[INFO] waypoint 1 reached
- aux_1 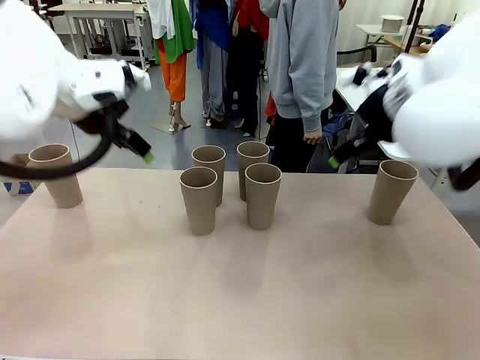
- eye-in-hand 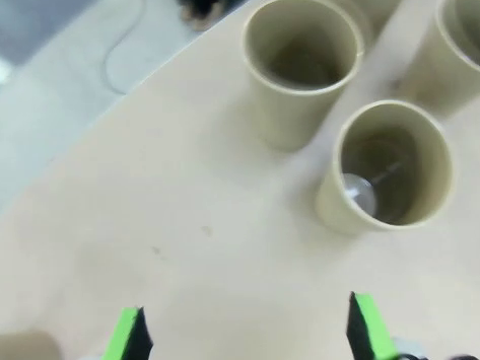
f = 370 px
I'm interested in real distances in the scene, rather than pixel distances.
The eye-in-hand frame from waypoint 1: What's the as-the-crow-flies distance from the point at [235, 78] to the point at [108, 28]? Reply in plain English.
The point at [108, 28] lies at a distance from the point at [235, 78] of about 53.5 inches.

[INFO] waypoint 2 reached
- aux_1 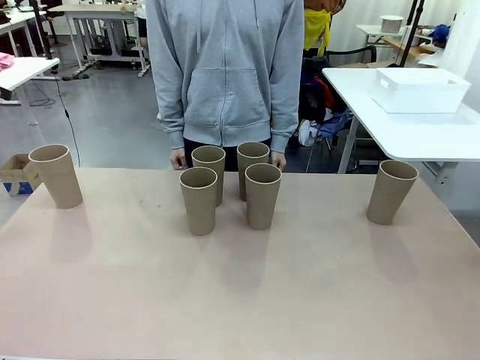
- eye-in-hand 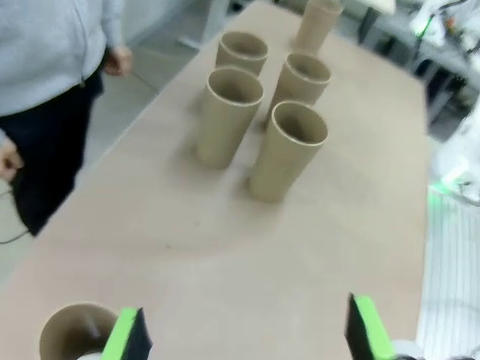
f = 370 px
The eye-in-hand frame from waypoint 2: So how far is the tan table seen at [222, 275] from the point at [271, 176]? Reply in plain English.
The point at [271, 176] lies at a distance from the tan table seen at [222, 275] of about 6.4 inches.

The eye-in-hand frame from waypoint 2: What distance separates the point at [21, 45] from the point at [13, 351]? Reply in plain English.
Going straight from the point at [21, 45] to the point at [13, 351] covers 17.8 inches.

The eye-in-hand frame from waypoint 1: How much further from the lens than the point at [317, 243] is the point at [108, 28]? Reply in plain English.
From the camera, the point at [108, 28] is more distant than the point at [317, 243] by 44.5 inches.

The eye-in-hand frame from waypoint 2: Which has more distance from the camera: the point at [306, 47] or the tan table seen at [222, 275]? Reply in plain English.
Seen from the camera, of the tan table seen at [222, 275] and the point at [306, 47] the further one is the point at [306, 47].

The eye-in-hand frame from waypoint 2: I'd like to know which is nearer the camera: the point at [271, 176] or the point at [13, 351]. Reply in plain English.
Comparing the point at [271, 176] and the point at [13, 351], the smaller distance from the camera belongs to the point at [13, 351].

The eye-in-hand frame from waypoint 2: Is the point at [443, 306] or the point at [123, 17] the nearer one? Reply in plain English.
Depth-wise, of the point at [443, 306] and the point at [123, 17], the nearer is the point at [443, 306].

